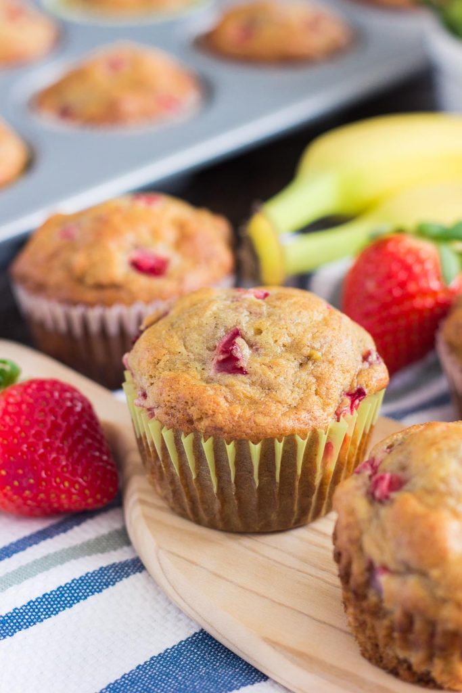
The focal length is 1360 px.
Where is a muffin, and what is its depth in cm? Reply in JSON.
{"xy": [251, 405], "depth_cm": 37.0}
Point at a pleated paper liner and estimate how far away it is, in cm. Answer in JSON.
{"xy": [251, 470], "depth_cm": 37.9}
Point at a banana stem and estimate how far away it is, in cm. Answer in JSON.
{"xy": [327, 244], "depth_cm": 51.0}
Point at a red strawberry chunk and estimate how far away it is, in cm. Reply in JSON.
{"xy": [231, 354], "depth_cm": 37.7}
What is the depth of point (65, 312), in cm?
49.2
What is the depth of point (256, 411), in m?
0.37
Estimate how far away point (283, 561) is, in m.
0.38
